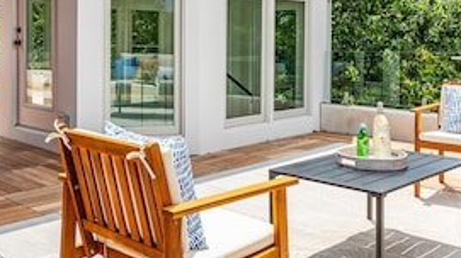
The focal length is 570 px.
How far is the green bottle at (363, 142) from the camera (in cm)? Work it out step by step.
Edge pixels: (362, 123), (362, 157)
True size ≈ 20.3 cm
Size in pixels = 157 − 123 = 34 px
Depth = focal length × true size / size in pixels = 570 × 20.3 / 34 = 340.3 cm
